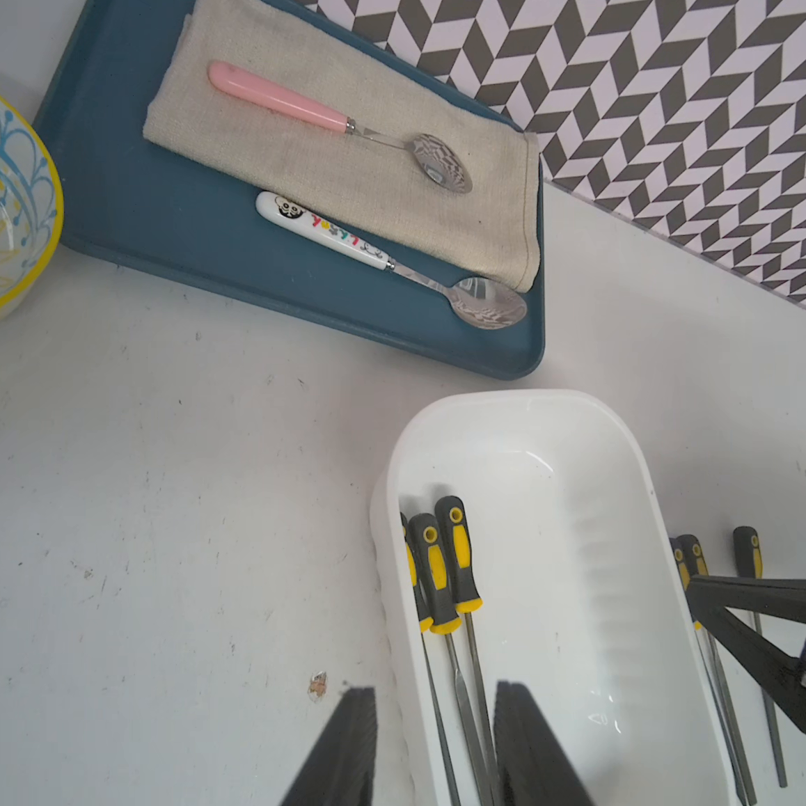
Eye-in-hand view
end effector line-up move for the blue tray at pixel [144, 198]: 153 millimetres to the left; 76 millimetres up
fingers to the blue tray forward along the tool axis: 242 millimetres
